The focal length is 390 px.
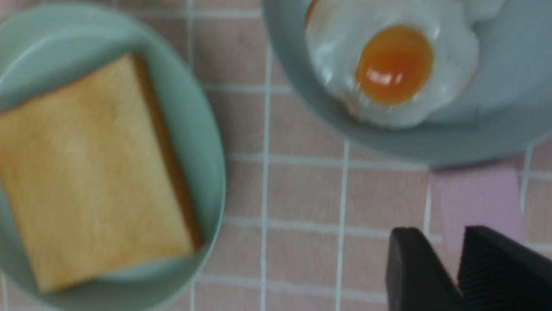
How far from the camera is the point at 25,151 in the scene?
0.809 feet

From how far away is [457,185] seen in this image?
0.205 m

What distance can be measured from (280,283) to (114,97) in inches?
6.06

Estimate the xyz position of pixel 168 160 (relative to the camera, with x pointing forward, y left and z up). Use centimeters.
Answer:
(23.8, 7.0, 0.2)

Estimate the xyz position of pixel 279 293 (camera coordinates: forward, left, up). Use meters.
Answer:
(0.256, 0.003, -0.085)

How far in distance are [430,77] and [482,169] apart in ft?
0.180

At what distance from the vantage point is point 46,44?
250 millimetres

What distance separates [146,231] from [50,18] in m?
0.141

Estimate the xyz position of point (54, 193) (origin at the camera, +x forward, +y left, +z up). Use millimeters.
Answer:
(248, 145, -19)

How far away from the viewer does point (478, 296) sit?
95 mm

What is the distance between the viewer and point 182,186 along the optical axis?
0.797 feet

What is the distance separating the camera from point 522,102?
206 mm

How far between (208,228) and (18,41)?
0.553ft

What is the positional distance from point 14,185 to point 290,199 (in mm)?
179

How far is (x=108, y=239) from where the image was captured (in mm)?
245

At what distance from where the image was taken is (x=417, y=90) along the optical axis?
0.685 ft

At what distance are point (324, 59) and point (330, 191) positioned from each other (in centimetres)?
7.9

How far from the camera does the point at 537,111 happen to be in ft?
0.661
